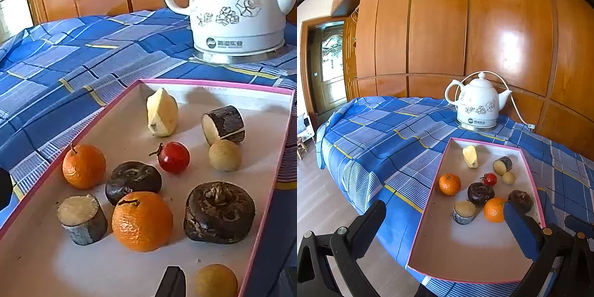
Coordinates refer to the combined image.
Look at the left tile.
Quick one: depth of pixel <194, 146>? 28.3 centimeters
Quick one: depth of the pale yellow wedge at <161, 112>? 29.1 centimeters
Quick one: depth of the white kettle at <238, 0>? 37.4 centimeters
Quick one: depth of the cherry tomato at <174, 157>? 24.9 centimeters
